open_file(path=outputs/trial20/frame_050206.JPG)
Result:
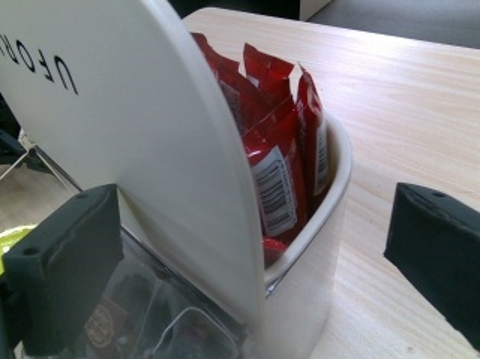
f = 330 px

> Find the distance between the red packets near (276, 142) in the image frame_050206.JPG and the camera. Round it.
0.10 meters.
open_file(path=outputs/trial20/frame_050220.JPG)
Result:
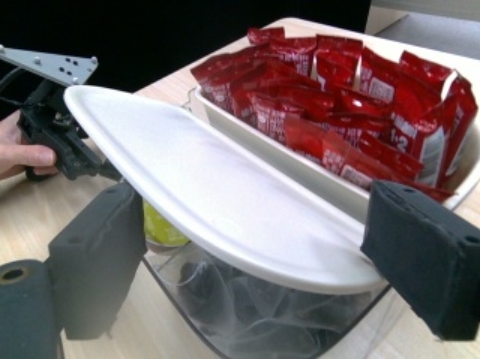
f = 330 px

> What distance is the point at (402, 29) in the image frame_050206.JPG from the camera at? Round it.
1.57 meters.
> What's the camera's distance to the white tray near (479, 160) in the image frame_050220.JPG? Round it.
0.13 meters.
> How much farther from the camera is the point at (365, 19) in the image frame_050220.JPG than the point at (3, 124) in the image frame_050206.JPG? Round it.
1.07 meters.
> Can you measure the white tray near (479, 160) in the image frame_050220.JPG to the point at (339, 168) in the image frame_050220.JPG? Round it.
0.05 meters.
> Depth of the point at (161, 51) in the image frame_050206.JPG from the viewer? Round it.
0.05 meters.
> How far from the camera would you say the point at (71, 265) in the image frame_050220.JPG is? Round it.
0.06 meters.
